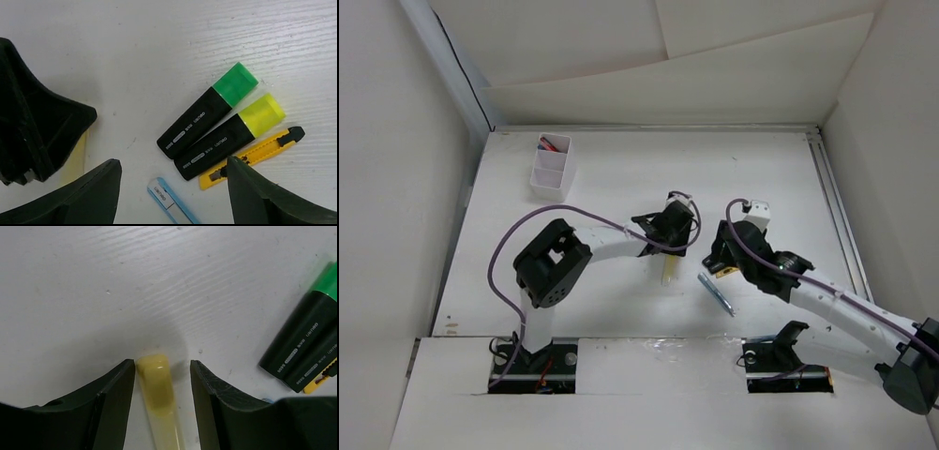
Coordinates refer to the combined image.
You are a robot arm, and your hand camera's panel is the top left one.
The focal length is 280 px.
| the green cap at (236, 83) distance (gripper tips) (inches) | 4.6 |
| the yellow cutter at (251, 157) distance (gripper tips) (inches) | 4.5 |
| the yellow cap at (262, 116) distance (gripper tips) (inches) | 4.5 |
